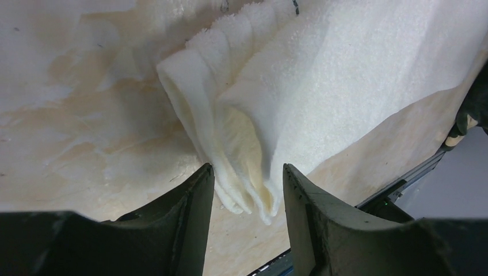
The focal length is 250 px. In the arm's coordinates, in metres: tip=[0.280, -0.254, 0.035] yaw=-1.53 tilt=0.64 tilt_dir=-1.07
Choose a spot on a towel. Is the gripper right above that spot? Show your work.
Towel: at (283, 81)
Going straight down, the gripper lands at: (243, 165)
Offset right in the picture ~ 0.019 m
Offset up in the picture ~ 0.052 m
Picture right, in the arm's axes = (cos(yaw), sin(yaw)) = (cos(-1.53), sin(-1.53)) = (0.041, -0.999)
Picture up, in the arm's axes = (-sin(yaw), cos(yaw)) = (0.999, 0.041)
Move = offset right * picture right + offset up * picture up = 0.019 * (0.041, -0.999) + 0.052 * (0.999, 0.041) = (0.053, -0.017) m
New position = tip + move = (0.280, -0.254) + (0.053, -0.017) = (0.333, -0.271) m
Distance to move = sqrt(0.053**2 + (-0.017)**2) = 0.056 m
Lined up (within 0.02 m)? 0.056 >= 0.02, so no
